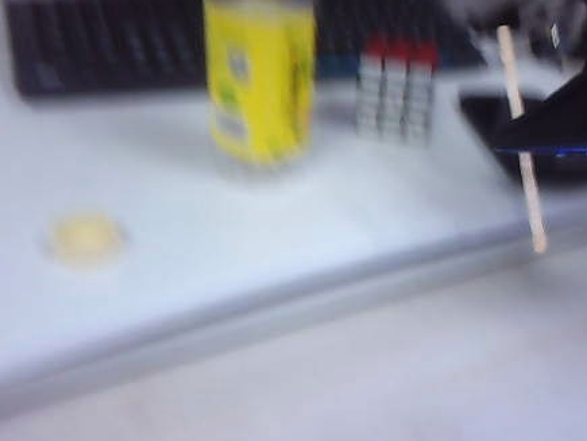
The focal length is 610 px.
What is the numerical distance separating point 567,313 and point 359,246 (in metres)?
0.161

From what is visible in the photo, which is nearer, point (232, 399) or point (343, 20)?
point (232, 399)

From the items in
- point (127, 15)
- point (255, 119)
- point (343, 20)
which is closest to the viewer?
point (255, 119)

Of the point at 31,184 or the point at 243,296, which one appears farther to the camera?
the point at 31,184

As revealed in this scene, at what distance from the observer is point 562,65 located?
0.772 metres

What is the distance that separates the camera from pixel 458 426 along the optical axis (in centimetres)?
31.9

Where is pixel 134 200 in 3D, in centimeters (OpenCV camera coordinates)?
(-9.9, -1.2, 39.4)

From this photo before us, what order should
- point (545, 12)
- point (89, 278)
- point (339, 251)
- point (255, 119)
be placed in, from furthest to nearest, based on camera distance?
1. point (545, 12)
2. point (255, 119)
3. point (339, 251)
4. point (89, 278)

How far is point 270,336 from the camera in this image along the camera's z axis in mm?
377

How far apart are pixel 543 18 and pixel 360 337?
0.687m

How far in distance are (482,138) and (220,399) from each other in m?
0.300

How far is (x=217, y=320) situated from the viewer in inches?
13.68

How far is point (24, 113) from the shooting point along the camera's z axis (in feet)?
1.635

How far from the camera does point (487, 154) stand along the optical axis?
47.5 cm

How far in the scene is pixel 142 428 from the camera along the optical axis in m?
0.317

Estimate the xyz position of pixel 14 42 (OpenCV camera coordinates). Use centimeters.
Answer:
(-23.3, -14.9, 54.6)

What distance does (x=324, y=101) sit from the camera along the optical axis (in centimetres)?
55.5

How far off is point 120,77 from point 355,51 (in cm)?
22.2

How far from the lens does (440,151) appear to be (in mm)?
474

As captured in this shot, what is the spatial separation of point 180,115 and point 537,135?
286mm

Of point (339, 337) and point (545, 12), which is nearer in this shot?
point (339, 337)

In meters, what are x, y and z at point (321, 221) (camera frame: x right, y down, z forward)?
(0.018, 0.001, 0.382)

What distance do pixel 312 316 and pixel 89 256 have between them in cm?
13.6
